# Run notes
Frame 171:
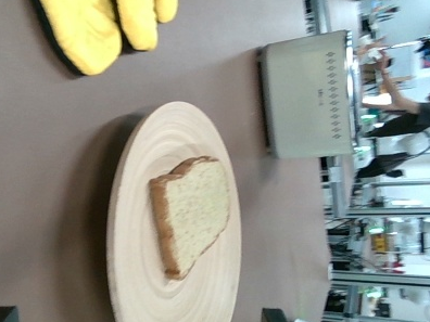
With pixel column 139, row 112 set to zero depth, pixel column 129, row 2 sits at -6.9 cm.
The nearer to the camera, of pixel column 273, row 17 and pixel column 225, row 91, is pixel column 225, row 91.
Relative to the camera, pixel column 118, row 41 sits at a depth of 39.4 cm.
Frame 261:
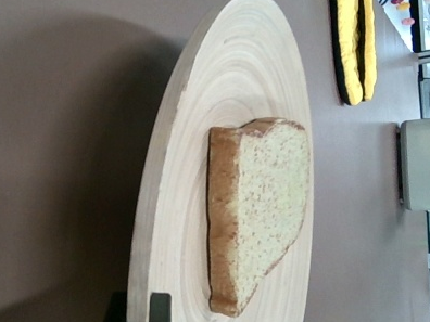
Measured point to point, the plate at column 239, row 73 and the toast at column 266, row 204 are 8.7 cm apart.
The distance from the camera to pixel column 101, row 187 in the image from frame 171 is 38.7 cm.
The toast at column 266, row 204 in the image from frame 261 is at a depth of 28.3 cm.
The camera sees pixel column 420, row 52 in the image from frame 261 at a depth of 175.9 cm.
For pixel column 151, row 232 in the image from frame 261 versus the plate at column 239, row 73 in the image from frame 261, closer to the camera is pixel column 151, row 232 in the image from frame 261.
